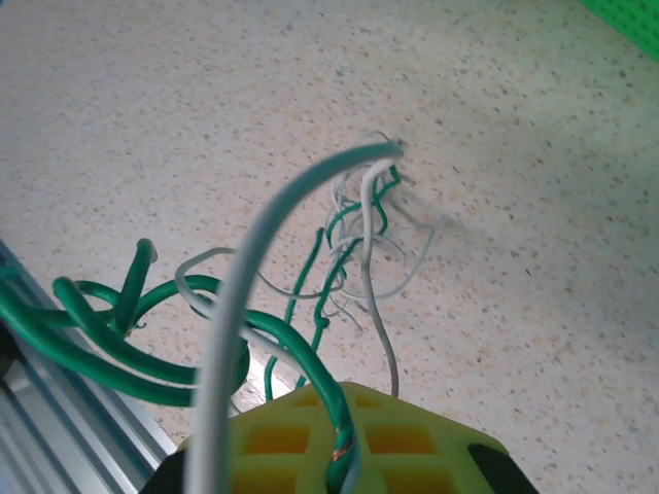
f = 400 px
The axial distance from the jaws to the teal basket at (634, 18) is 0.156 m.
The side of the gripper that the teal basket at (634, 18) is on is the right.
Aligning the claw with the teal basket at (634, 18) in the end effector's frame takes 0.144 m right and 0.088 m up.
